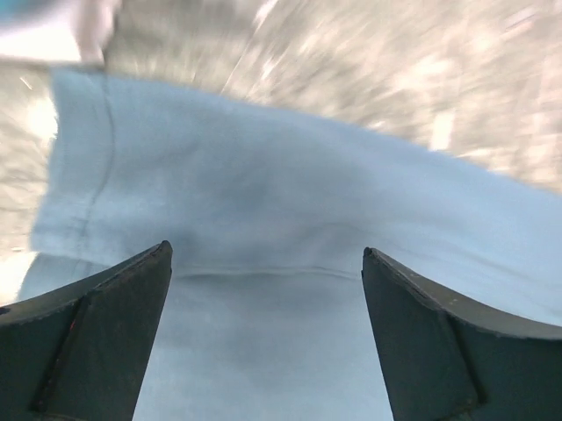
Question: checking depth order, the surface at (181,147) or the surface at (32,345) nearer the camera?
Answer: The surface at (32,345)

Question: How much deeper does the surface at (152,305) sit in the image than the surface at (407,393)?
Answer: 0.032 m

Question: Tell me the distance between the surface at (181,147) and the surface at (407,393).
Answer: 0.158 m

Question: From where this photo was taken, how far away is the surface at (428,153)?
Answer: 0.238 m

